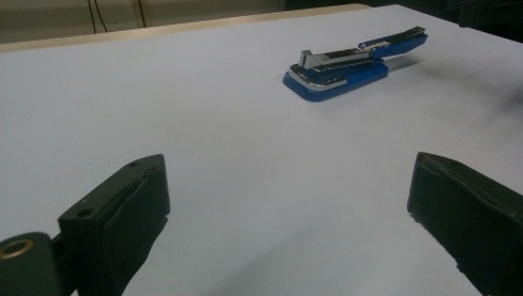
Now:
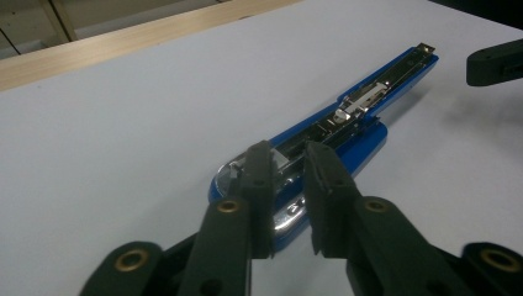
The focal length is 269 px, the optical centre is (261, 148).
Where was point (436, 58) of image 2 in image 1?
[425, 35]
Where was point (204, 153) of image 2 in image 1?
[279, 67]
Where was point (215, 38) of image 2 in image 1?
[283, 24]
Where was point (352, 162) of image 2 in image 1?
[363, 76]
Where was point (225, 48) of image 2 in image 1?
[290, 29]
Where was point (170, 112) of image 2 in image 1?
[259, 51]
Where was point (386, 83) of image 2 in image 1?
[389, 41]
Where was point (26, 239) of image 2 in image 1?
[197, 82]
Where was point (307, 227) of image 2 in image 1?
[335, 97]
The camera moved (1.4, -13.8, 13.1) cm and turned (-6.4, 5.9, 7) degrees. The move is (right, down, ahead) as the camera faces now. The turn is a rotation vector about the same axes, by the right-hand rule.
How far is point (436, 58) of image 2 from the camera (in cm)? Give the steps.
Match in image 1: (425, 35)
Lens distortion: small
Corrected for the turn = (425, 35) rotated by (6.4, -5.9, -7) degrees = (381, -13)
Parallax in y = -13 - 58 = -71 px
Pixels from centre = -13 - 148 = -161 px
Depth = (focal length * move down - pixels from centre * move ahead) / parallax = (269 * (-13.8) - (-161) * 13.1) / (-71) = (-3712.2 - (-2109.1)) / (-71) = -1603.1 / (-71) = 22.6 cm
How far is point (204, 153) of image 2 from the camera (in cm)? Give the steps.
Match in image 1: (279, 67)
Lens distortion: small
Corrected for the turn = (279, 67) rotated by (6.4, -5.9, -7) degrees = (239, 33)
Parallax in y = 33 - 153 = -120 px
Pixels from centre = 33 - 148 = -115 px
Depth = (focal length * move down - pixels from centre * move ahead) / parallax = (269 * (-13.8) - (-115) * 13.1) / (-120) = (-3712.2 - (-1506.5)) / (-120) = -2205.7 / (-120) = 18.4 cm
